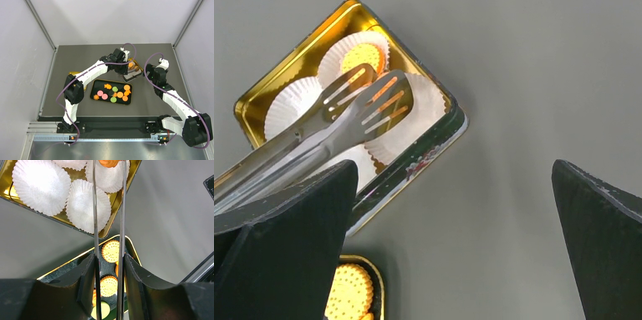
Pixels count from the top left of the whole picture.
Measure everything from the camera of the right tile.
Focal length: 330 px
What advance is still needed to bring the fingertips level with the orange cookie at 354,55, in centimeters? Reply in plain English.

The gripper's remaining advance to be level with the orange cookie at 354,55 is 19.7 centimeters.

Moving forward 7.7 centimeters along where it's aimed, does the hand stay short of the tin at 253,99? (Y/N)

Y

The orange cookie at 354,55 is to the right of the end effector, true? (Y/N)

N

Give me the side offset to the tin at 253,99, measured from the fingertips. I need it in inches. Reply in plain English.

For the fingers to line up with the tin at 253,99, the hand should shift 8.2 inches to the left.

